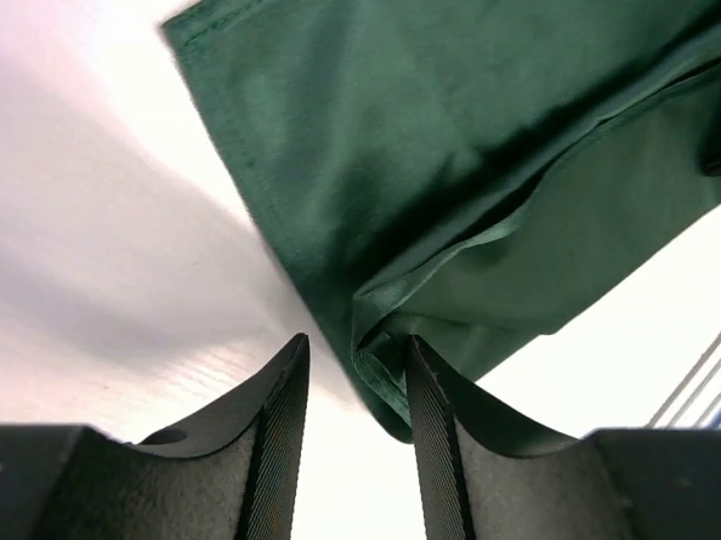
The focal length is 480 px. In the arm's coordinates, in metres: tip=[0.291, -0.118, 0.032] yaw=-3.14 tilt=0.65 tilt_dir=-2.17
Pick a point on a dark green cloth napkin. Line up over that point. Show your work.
Dark green cloth napkin: at (455, 165)
Spot straight below the gripper: (330, 319)
Offset right in the image ≈ 0.048 m
Offset up in the image ≈ 0.052 m
Image right, in the arm's axes = (cos(yaw), sin(yaw)) = (cos(-3.14), sin(-3.14)) = (-1.000, -0.002)
Image up, in the arm's axes = (-sin(yaw), cos(yaw)) = (0.002, -1.000)
Move = offset right × image right + offset up × image up = 0.048 × (-1.000, -0.002) + 0.052 × (0.002, -1.000) = (-0.048, -0.052) m
New position = tip + move = (0.291, -0.118) + (-0.048, -0.052) = (0.243, -0.170) m
Distance to move = √((-0.048)² + (-0.052)²) = 0.071 m
Lined up already (within 0.02 m)? 0.071 ≥ 0.02, so no
